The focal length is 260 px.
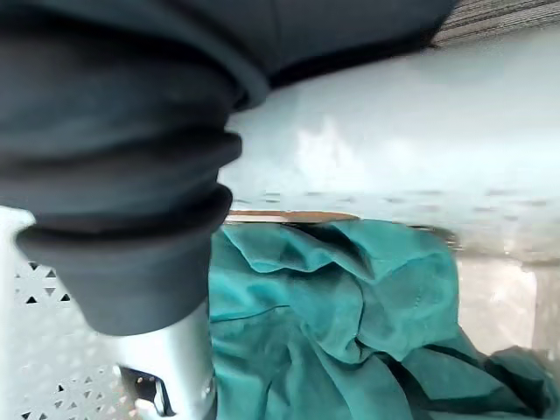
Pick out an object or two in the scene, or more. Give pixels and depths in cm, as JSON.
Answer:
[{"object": "teal clothes", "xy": [350, 298], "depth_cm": 12.7}]

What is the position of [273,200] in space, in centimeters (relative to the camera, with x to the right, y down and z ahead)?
(0.0, -0.7, 9.6)

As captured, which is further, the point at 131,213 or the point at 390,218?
the point at 390,218

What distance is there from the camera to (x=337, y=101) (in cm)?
6.0

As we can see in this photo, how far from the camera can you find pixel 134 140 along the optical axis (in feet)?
0.143

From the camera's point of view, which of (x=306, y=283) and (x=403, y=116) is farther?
(x=306, y=283)

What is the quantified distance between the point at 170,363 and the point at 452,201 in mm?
93

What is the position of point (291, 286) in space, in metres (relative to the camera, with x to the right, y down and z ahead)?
(0.009, 0.034, 0.135)

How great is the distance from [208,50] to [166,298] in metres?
0.056

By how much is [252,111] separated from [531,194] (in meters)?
0.070

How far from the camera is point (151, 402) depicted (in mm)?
74

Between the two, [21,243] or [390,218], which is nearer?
[21,243]

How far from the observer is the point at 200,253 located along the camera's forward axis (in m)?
0.068

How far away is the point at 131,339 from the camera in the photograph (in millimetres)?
69

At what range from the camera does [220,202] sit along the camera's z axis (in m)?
0.069

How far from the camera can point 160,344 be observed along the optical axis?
71 mm

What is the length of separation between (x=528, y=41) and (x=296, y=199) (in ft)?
0.206

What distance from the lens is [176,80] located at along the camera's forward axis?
1.69 inches
